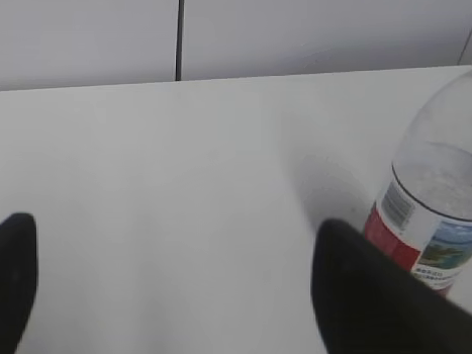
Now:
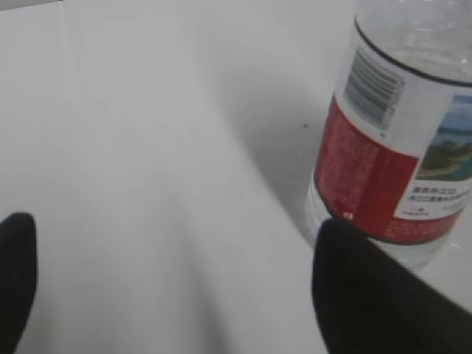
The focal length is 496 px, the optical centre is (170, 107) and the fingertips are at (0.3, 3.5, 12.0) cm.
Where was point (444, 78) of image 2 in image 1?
[436, 210]
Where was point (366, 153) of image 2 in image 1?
[390, 242]
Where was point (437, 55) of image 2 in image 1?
[433, 197]
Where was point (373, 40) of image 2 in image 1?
[401, 180]
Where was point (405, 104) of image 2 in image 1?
[414, 220]
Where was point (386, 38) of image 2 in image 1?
[408, 181]
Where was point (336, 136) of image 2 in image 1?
[373, 227]
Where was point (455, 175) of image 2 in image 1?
[441, 265]
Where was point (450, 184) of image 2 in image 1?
[438, 270]
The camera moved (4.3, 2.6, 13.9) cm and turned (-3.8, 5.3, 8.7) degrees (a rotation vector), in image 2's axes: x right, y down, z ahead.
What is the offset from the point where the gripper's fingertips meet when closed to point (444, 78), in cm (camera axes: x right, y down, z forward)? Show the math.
In image 1: (436, 210)
Lens distortion: small
With the camera's turn undone = (436, 210) rotated by (3.8, -5.3, -8.7) degrees = (387, 137)
Shift in y = 137 - 78 = 59 px
Pixels from centre = 137 - 107 = 30 px
Depth = (focal length * move down - pixels from centre * move ahead) / shift = (496 * 2.6 - 30 * 13.9) / 59 = (1289.6 - 417) / 59 = 872.6 / 59 = 14.8 cm
Right of the camera = (x - centre x) * depth / focal length = (444 - 170) * 14.8 / 496 = 8.2 cm
Down from the camera = (y - centre y) * depth / focal length = (78 - 107) * 14.8 / 496 = -0.9 cm
Offset = (right, down, depth) - fingertips = (8.2, -0.9, 14.8) - (0.3, 3.5, 12.0) = (7.9, -4.4, 2.8) cm
Between the fingers? no
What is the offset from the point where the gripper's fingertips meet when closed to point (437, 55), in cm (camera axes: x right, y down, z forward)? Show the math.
In image 1: (433, 197)
Lens distortion: small
With the camera's turn undone = (433, 197) rotated by (3.8, -5.3, -8.7) degrees = (383, 125)
Shift in y = 125 - 55 = 70 px
Pixels from centre = 125 - 107 = 18 px
Depth = (focal length * move down - pixels from centre * move ahead) / shift = (496 * 2.6 - 18 * 13.9) / 70 = (1289.6 - 250.2) / 70 = 1039.4 / 70 = 14.8 cm
Right of the camera = (x - centre x) * depth / focal length = (437 - 170) * 14.8 / 496 = 8.0 cm
Down from the camera = (y - centre y) * depth / focal length = (55 - 107) * 14.8 / 496 = -1.6 cm
Offset = (right, down, depth) - fingertips = (8.0, -1.6, 14.8) - (0.3, 3.5, 12.0) = (7.7, -5.1, 2.8) cm
Between the fingers? no
